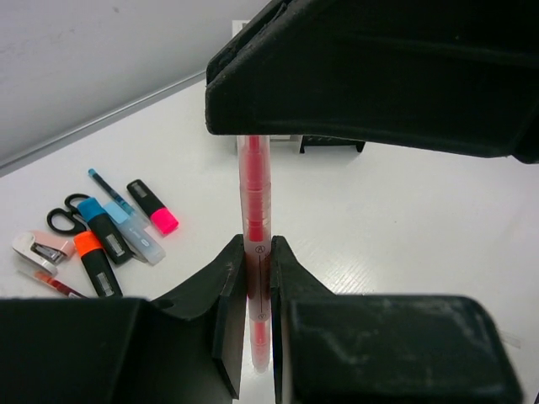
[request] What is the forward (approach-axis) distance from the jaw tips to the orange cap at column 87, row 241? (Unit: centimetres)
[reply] 15
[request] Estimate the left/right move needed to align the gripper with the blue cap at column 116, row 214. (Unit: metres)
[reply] left by 0.20
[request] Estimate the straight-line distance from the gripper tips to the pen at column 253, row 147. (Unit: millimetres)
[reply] 63
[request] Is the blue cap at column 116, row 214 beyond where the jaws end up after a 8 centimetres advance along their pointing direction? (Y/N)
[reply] Y
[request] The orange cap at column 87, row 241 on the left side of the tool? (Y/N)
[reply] Y
